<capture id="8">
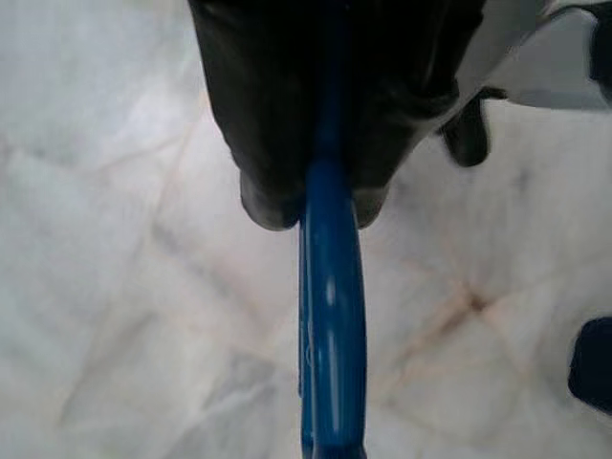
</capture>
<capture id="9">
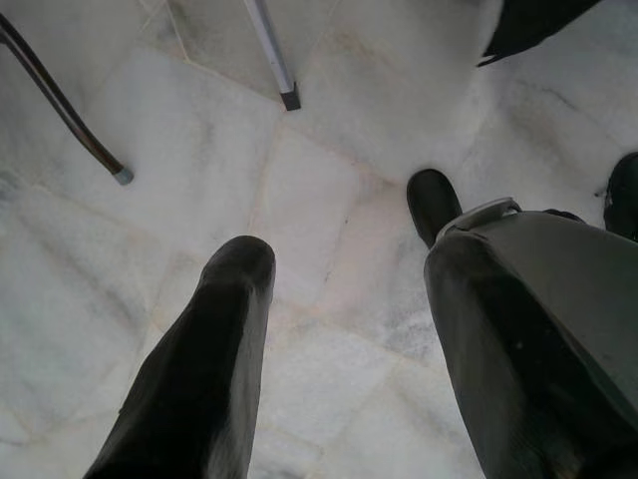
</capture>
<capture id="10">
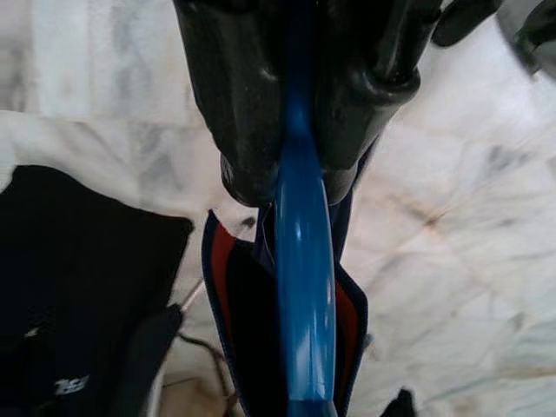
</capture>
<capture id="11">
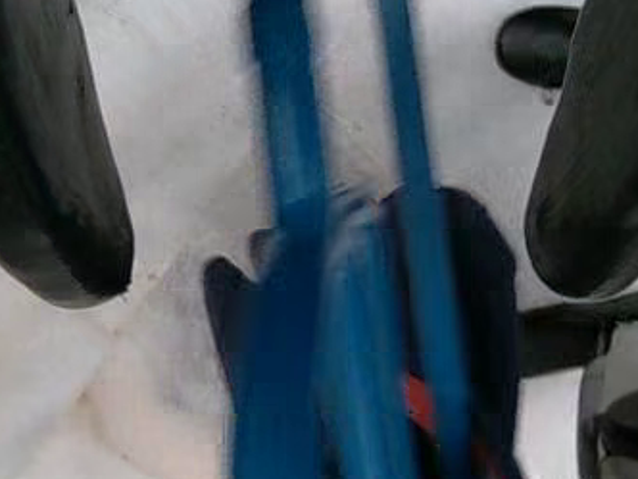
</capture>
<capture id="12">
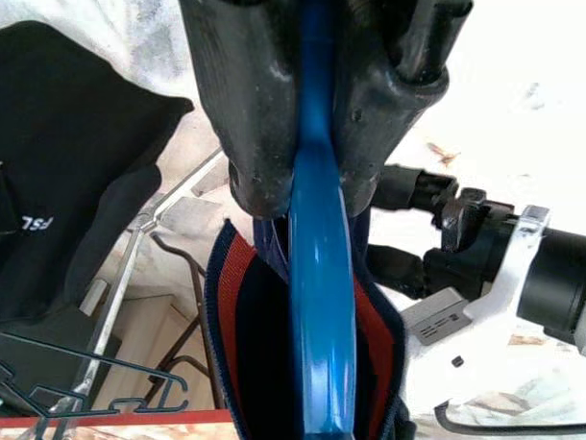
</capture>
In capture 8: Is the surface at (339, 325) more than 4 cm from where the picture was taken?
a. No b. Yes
b.
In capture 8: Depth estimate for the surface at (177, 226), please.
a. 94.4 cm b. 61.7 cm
b.
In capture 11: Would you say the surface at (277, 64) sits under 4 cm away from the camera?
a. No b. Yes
a.
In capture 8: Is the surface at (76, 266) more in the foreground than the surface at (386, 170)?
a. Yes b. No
b.
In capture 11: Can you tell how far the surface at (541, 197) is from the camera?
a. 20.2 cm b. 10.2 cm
b.
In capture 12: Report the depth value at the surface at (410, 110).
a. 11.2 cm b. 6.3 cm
b.
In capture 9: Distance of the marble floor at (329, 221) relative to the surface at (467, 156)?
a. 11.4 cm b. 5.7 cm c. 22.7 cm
c.
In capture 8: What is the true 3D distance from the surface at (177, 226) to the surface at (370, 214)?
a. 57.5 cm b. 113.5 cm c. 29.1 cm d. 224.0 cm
a.
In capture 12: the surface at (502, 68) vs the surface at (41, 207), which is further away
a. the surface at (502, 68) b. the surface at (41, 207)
a.
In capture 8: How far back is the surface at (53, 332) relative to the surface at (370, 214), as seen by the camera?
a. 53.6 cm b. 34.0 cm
a.
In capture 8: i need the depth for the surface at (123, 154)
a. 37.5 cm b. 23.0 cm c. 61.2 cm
c.
